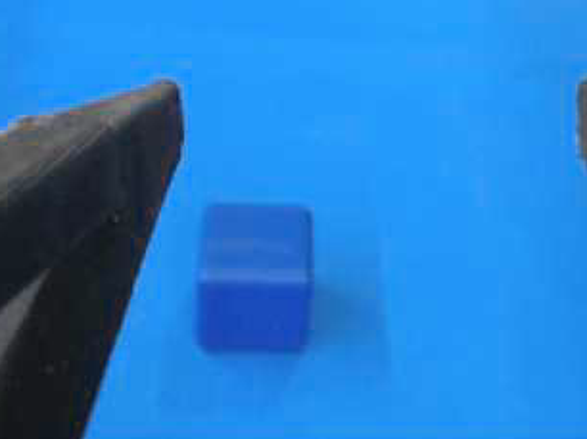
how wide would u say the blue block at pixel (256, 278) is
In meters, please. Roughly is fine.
0.04 m
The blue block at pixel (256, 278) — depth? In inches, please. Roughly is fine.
16 in
